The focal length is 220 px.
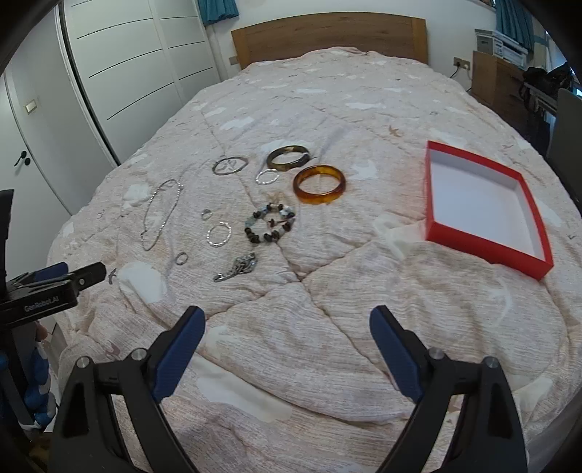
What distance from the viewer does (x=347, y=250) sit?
235mm

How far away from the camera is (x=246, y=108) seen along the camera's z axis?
0.641 m

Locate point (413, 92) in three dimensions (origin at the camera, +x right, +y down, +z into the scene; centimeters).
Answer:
(49.1, -59.8, 61.8)

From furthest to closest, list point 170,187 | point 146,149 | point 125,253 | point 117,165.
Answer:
1. point 117,165
2. point 146,149
3. point 170,187
4. point 125,253

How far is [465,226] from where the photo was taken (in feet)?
0.742

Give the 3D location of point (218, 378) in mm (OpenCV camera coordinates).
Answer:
(-66, 125, 176)

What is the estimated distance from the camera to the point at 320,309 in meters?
0.200

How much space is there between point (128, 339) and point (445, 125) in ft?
2.460

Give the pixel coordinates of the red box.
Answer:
[486,251]

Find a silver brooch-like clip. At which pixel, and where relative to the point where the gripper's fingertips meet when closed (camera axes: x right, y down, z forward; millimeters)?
(237, 271), offset (-61, -6, 130)

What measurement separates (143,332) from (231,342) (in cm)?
11.2

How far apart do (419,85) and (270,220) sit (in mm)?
1012

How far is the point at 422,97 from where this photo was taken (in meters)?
0.580

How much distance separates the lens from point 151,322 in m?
0.222

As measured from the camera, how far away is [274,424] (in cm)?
14.4

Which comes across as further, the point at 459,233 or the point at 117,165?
the point at 117,165

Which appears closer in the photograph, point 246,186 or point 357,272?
point 357,272

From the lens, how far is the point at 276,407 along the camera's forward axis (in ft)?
0.505

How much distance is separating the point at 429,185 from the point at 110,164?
51.40 inches

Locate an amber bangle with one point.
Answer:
[319,184]
